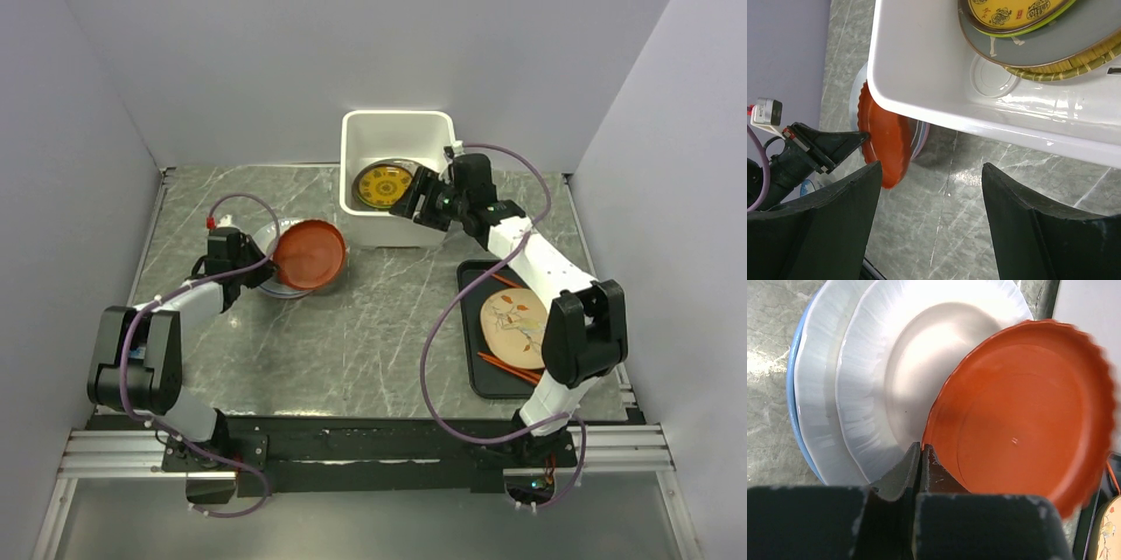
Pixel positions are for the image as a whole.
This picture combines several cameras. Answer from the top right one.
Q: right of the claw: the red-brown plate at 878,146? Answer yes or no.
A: No
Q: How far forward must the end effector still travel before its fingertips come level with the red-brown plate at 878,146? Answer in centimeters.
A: That'd be 17.4 centimeters.
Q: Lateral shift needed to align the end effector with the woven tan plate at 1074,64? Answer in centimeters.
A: 13.6 centimeters right to line up with the woven tan plate at 1074,64.
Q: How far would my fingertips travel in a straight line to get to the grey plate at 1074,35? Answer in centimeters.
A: That's about 17.3 centimeters.
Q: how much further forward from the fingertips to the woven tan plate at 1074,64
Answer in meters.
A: It's 0.116 meters.
